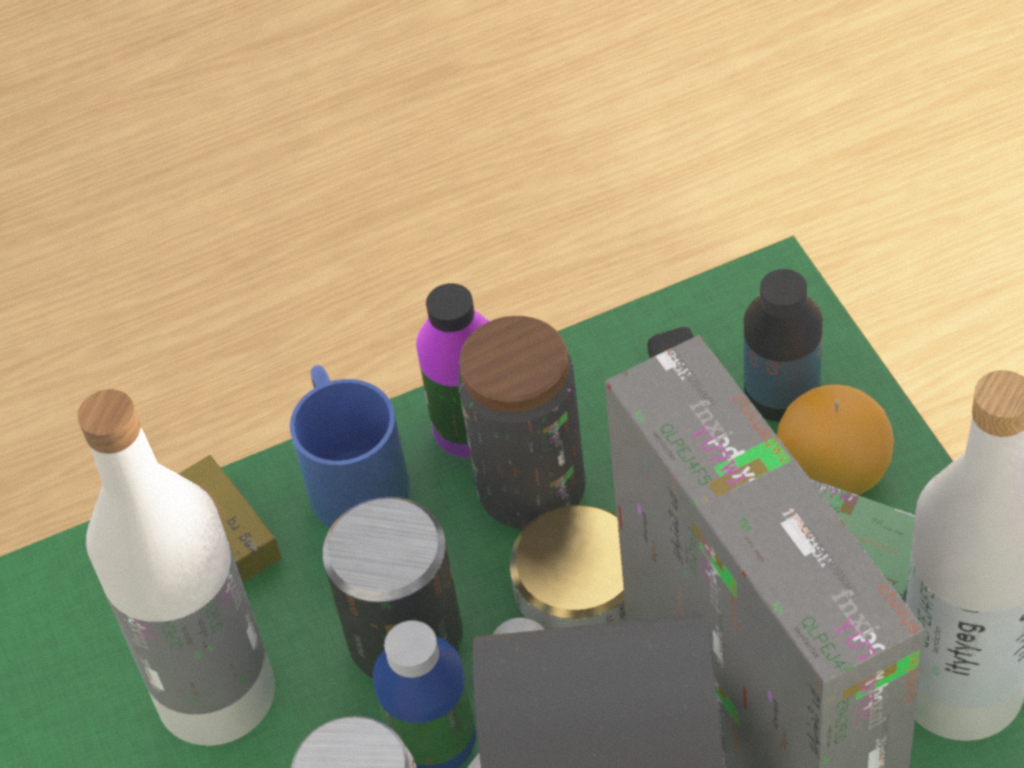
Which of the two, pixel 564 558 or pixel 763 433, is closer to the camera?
pixel 763 433

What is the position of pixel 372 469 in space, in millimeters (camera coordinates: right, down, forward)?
(-89, 55, 1433)

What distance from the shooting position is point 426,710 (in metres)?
1.307

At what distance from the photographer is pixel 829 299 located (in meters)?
1.566

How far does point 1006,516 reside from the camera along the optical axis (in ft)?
3.896

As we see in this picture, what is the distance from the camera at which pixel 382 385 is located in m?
2.342

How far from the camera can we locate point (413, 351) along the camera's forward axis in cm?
236.5

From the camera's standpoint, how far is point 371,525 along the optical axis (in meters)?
1.353

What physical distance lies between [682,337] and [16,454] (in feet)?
3.363

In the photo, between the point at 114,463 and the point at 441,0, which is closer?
the point at 114,463

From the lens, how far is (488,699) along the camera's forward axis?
0.999 m

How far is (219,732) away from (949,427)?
1.075 m

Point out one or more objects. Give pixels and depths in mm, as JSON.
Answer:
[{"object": "jar", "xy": [521, 419], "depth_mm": 1370}, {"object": "box", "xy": [757, 573], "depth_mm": 1112}]

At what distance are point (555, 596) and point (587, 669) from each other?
39.6 centimetres

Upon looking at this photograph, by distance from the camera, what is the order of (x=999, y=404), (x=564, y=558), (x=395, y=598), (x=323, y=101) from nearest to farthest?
1. (x=999, y=404)
2. (x=395, y=598)
3. (x=564, y=558)
4. (x=323, y=101)

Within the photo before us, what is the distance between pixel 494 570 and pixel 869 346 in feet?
1.005

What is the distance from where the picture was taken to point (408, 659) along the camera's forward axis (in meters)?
1.290

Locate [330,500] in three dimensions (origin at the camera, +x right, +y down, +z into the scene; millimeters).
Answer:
(-118, 76, 1456)
